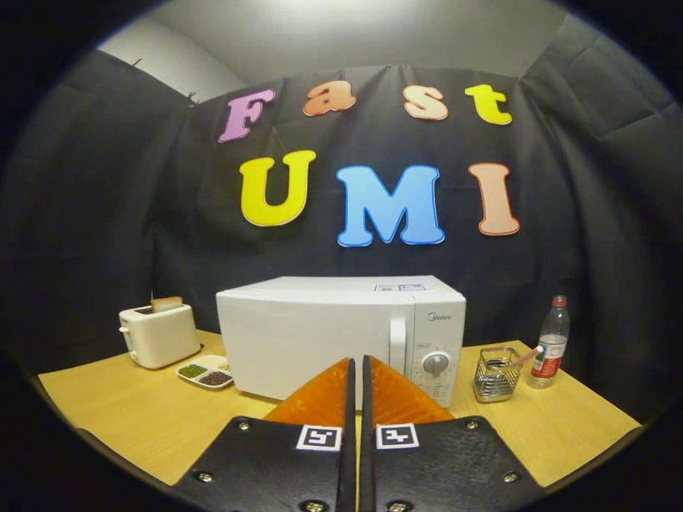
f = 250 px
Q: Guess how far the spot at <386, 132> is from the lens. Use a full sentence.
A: The distance from the camera to the spot at <386, 132> is 792 millimeters.
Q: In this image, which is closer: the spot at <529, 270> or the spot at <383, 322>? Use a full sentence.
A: Between the spot at <529, 270> and the spot at <383, 322>, the one closer to the camera is the spot at <383, 322>.
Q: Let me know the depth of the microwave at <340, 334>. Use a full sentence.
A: Relative to the camera, the microwave at <340, 334> sits at a depth of 334 millimeters.
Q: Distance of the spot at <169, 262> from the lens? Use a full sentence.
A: In this image, the depth of the spot at <169, 262> is roughly 860 millimeters.
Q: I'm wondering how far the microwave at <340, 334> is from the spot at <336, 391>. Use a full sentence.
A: A string stretched from the spot at <336, 391> to the microwave at <340, 334> would measure 240 millimeters.
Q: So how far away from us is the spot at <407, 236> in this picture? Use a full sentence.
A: The spot at <407, 236> lies at roughly 744 millimeters from the camera.
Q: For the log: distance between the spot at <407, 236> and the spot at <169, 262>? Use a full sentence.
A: The actual distance between the spot at <407, 236> and the spot at <169, 262> is close to 917 millimeters.
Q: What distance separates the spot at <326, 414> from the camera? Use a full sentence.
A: Relative to the camera, the spot at <326, 414> sits at a depth of 80 millimeters.
